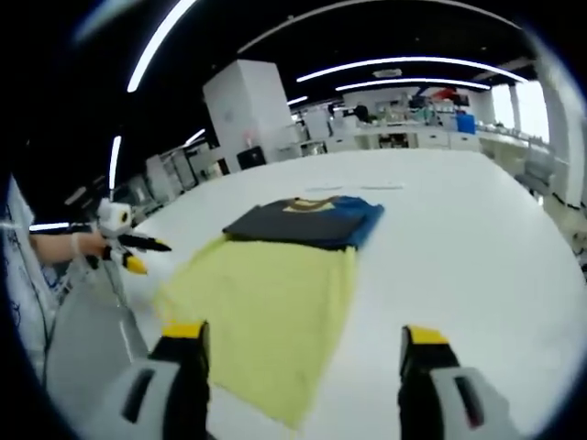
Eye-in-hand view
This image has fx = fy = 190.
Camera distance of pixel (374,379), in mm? About 124 mm.
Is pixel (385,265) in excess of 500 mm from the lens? No.
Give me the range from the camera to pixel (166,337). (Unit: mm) About 70 mm.
